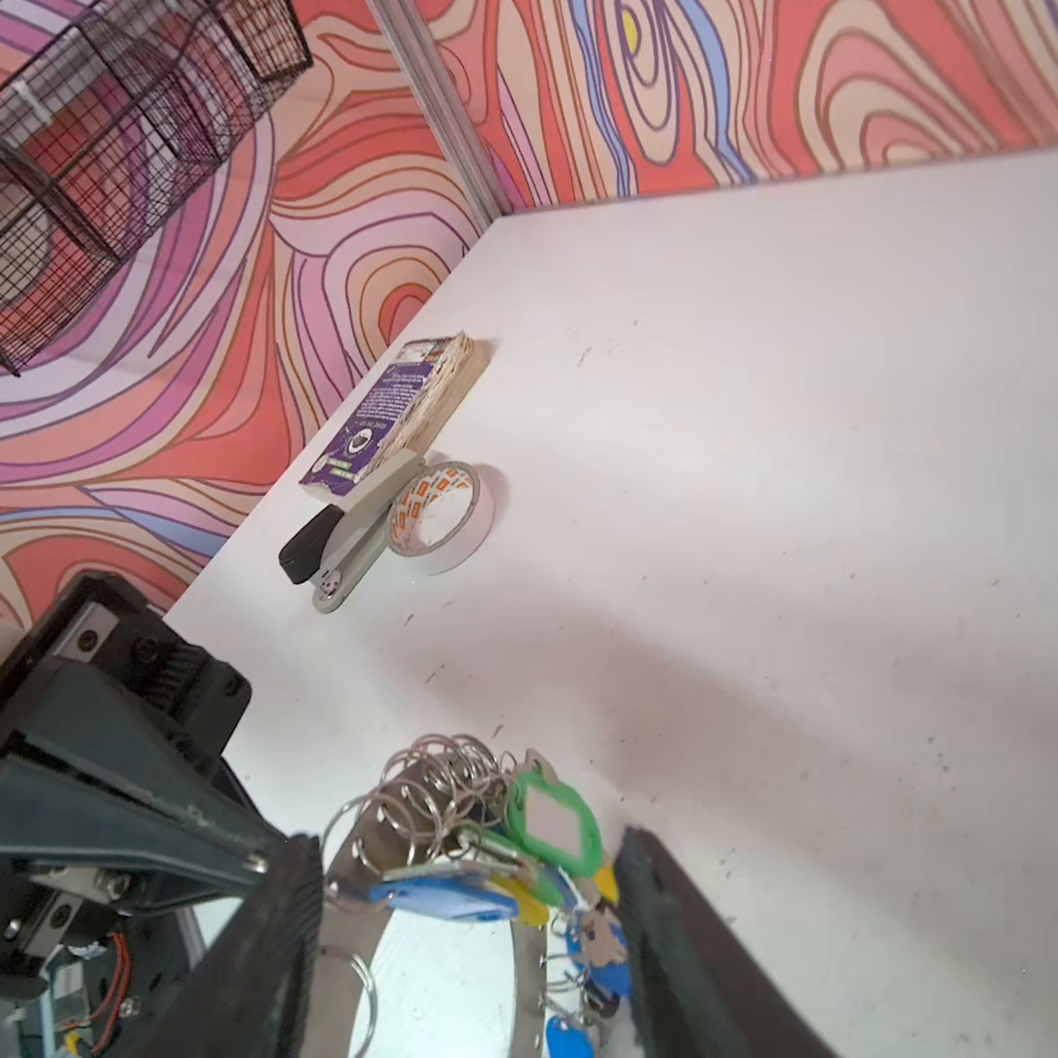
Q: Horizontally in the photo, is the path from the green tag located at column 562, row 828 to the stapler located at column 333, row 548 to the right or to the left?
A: Left.
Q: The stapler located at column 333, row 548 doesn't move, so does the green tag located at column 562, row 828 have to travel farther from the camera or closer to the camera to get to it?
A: Farther.
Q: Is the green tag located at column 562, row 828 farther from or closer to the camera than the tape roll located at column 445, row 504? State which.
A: Closer.
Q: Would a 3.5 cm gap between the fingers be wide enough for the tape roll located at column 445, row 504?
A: No.
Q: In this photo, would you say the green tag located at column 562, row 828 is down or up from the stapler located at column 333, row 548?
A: Down.
